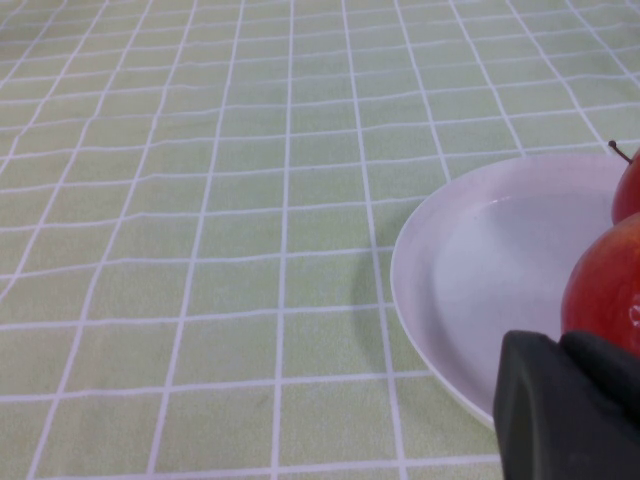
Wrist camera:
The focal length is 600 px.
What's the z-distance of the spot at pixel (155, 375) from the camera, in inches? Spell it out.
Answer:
Eleven inches
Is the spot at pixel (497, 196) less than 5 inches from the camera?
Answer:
Nope
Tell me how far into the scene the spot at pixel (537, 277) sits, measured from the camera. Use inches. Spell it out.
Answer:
Eleven inches
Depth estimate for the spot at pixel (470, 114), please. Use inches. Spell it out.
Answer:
Sixteen inches
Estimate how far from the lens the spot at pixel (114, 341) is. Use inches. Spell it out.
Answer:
Eleven inches
